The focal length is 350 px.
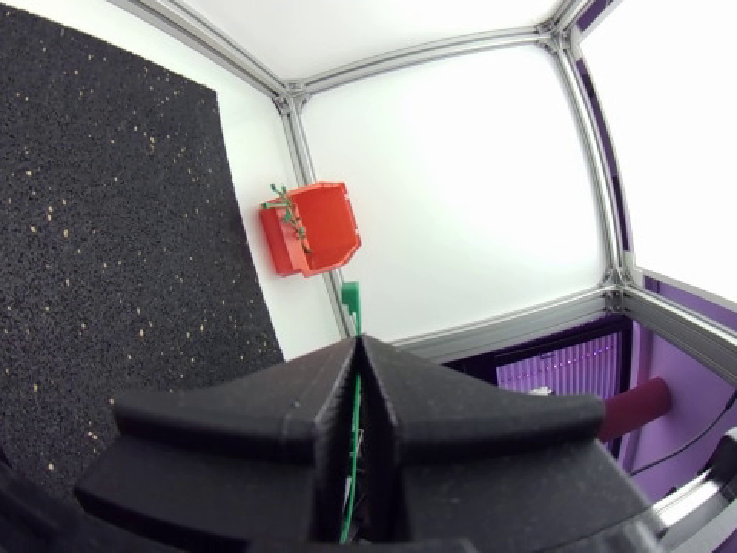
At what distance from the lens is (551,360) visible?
254.3 centimetres

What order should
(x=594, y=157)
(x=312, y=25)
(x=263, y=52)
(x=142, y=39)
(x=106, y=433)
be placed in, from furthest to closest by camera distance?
(x=594, y=157) → (x=263, y=52) → (x=312, y=25) → (x=142, y=39) → (x=106, y=433)

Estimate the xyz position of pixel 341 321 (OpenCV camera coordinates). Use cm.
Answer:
(-6.9, 11.7, 89.4)

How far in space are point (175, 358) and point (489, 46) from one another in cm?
91.4

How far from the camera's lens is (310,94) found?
0.798 metres

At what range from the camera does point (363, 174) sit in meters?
0.836

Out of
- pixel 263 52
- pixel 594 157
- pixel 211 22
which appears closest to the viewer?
pixel 211 22

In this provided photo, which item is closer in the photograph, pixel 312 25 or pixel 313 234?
pixel 312 25

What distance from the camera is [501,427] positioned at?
0.039m

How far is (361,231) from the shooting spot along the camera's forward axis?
868 mm

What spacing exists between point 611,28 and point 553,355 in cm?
258.0

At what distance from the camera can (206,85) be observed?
457 mm

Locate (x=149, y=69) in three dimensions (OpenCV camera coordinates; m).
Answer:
(-0.261, -0.242, 0.300)

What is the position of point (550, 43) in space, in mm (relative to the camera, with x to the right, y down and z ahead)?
(486, -594, 668)

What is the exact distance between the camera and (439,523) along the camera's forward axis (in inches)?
1.19

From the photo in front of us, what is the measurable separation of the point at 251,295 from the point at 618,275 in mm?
875

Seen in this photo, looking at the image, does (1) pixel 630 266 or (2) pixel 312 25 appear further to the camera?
(1) pixel 630 266

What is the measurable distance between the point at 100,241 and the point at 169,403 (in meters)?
0.273

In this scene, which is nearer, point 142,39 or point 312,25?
point 142,39

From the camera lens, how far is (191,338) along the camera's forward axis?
12.84 inches

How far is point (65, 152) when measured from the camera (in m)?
0.189

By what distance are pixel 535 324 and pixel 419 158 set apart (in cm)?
51.3

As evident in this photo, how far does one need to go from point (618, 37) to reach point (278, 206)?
2.548ft
